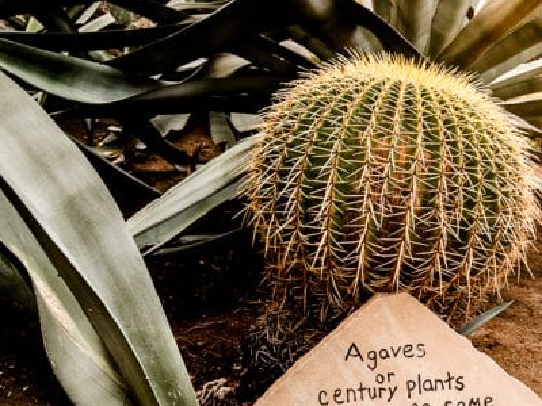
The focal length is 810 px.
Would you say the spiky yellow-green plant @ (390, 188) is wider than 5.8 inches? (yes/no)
Yes
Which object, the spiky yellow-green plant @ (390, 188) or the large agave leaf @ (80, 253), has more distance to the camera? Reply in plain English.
Of the spiky yellow-green plant @ (390, 188) and the large agave leaf @ (80, 253), the more remote from the camera is the spiky yellow-green plant.
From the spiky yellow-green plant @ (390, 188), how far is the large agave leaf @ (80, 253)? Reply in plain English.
The spiky yellow-green plant @ (390, 188) and the large agave leaf @ (80, 253) are 37.8 centimeters apart.
